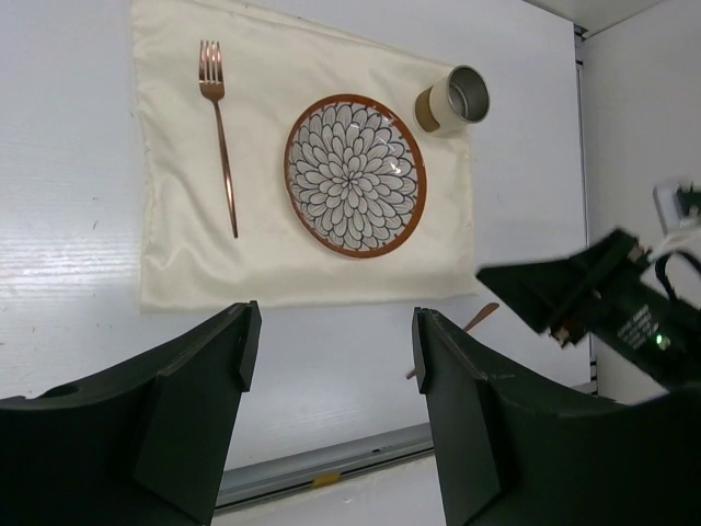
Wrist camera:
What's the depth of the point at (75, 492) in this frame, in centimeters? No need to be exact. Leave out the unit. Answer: 6
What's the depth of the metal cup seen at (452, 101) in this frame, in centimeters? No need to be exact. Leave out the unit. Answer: 60
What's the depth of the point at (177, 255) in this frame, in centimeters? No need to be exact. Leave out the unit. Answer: 45
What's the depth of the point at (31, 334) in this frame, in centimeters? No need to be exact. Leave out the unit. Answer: 39
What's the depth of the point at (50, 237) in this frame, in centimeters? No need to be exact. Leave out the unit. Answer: 40
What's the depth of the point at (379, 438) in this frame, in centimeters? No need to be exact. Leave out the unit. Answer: 58
